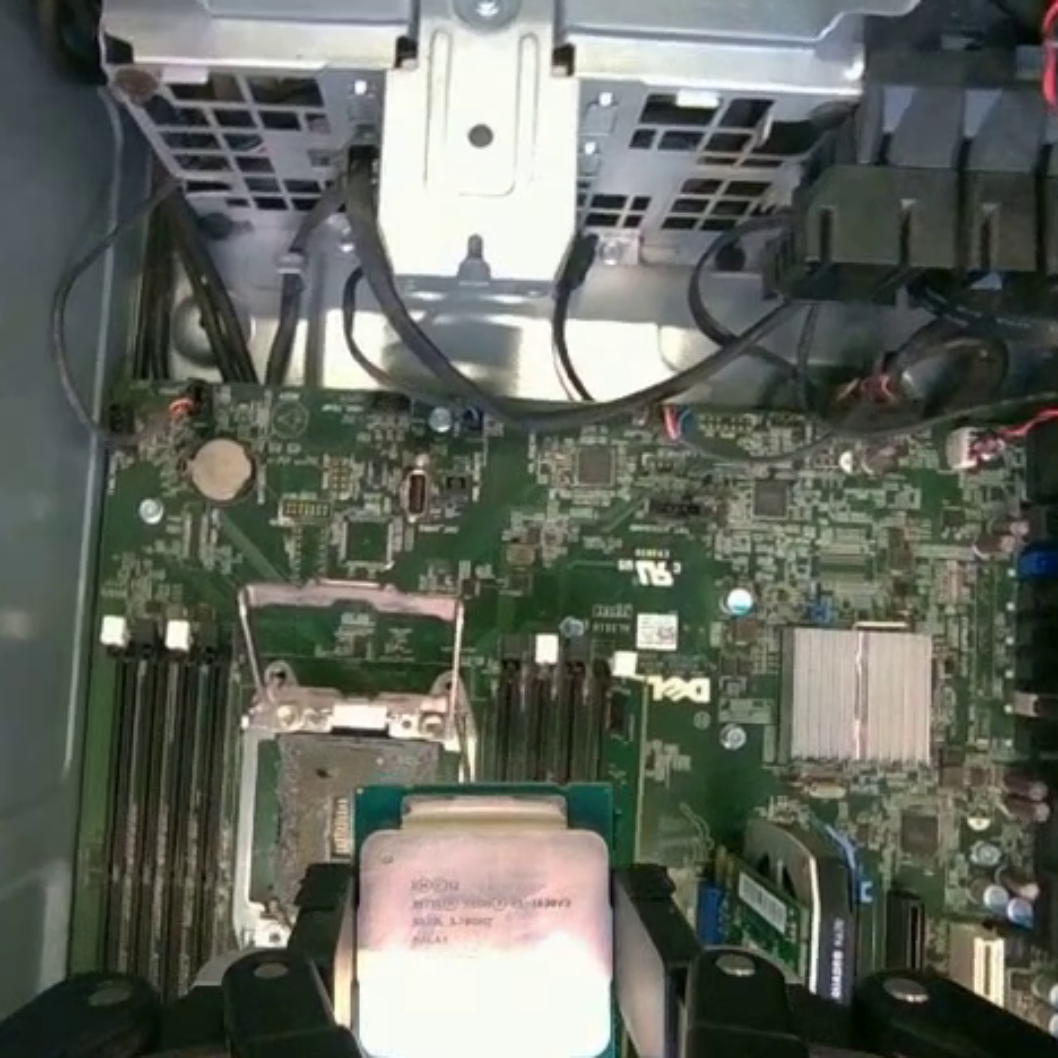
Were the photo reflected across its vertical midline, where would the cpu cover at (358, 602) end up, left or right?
right

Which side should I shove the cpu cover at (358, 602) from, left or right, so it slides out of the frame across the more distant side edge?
left

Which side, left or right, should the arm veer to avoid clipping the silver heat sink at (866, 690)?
left

